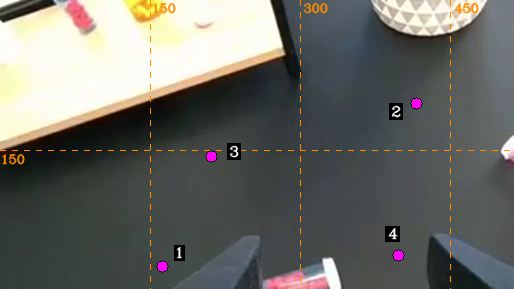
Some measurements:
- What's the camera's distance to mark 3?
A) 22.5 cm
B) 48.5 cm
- B
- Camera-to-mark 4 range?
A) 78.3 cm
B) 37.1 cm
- B
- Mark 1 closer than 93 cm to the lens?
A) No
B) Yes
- B
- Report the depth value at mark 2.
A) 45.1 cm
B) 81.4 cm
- A
